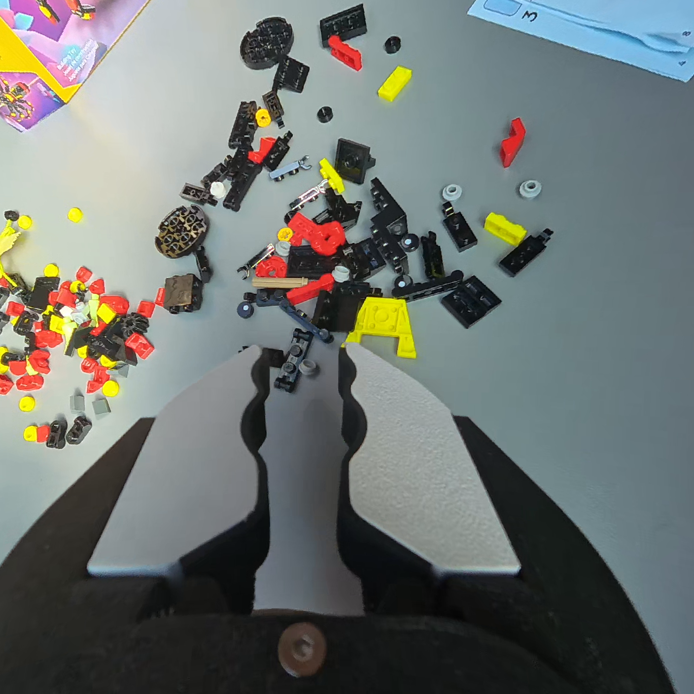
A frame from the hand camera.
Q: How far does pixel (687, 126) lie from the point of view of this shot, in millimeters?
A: 177 mm
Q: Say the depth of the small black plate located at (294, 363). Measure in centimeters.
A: 17.5 cm
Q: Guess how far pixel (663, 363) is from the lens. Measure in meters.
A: 0.152 m
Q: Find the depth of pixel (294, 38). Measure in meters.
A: 0.238 m
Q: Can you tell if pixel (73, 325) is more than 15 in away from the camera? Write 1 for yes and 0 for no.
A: 0
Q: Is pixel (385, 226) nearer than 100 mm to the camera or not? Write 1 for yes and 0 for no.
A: 0
